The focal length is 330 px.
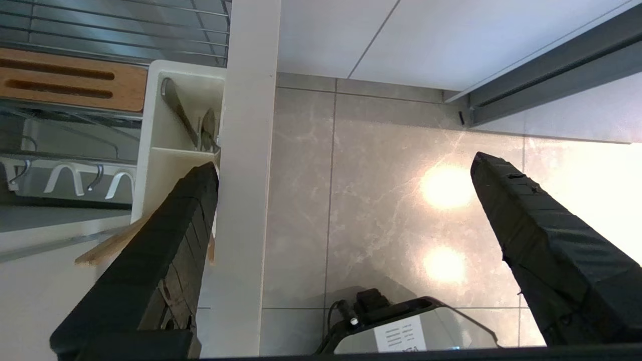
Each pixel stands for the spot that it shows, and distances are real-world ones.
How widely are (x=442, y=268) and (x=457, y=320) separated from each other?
0.262 m

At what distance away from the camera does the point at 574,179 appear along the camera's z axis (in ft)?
3.230

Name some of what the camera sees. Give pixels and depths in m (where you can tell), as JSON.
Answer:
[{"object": "silver spoon", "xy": [208, 121]}, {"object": "pull-out dish rack", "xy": [126, 30]}, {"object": "wooden chopsticks", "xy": [108, 248]}, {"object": "white utensil cup", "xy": [171, 165]}, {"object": "slotted wooden strip", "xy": [70, 80], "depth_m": 0.313}, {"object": "grey tiled floor", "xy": [380, 200], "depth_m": 0.894}]

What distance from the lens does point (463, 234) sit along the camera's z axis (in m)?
0.939

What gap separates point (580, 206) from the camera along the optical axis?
982 mm

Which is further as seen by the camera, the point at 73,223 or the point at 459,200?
the point at 459,200

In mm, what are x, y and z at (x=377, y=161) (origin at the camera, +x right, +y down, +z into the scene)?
(155, -69, 891)

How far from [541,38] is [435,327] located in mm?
580

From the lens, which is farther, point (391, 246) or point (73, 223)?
point (391, 246)

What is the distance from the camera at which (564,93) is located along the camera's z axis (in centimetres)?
60.8

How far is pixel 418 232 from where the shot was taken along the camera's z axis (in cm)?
91.7

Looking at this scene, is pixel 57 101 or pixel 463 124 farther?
pixel 463 124

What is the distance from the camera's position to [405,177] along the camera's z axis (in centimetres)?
90.4

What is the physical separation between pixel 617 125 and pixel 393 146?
555 mm

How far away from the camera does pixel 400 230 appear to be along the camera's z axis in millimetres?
907

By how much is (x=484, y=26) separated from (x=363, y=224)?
0.534 meters

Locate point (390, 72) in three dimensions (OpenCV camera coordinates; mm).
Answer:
(155, -253, 719)

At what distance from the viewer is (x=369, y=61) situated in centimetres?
66.6
